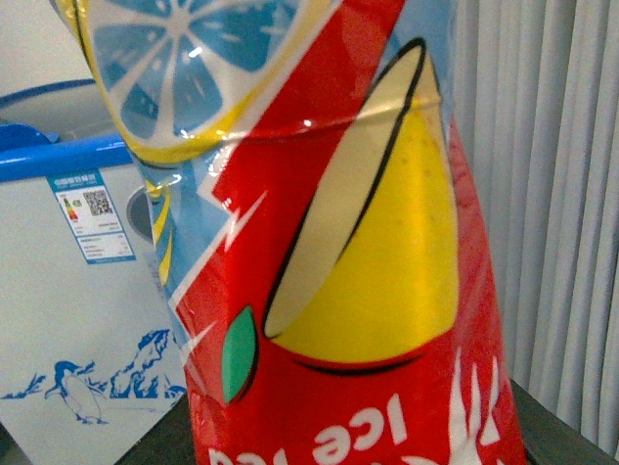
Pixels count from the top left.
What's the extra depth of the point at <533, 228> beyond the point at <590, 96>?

4.8 in

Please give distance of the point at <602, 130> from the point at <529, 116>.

3.7 in

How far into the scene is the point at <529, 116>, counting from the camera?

18.8 in

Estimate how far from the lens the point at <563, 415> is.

21.0 in

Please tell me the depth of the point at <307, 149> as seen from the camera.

2.4 in

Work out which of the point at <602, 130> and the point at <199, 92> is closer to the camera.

the point at <199, 92>

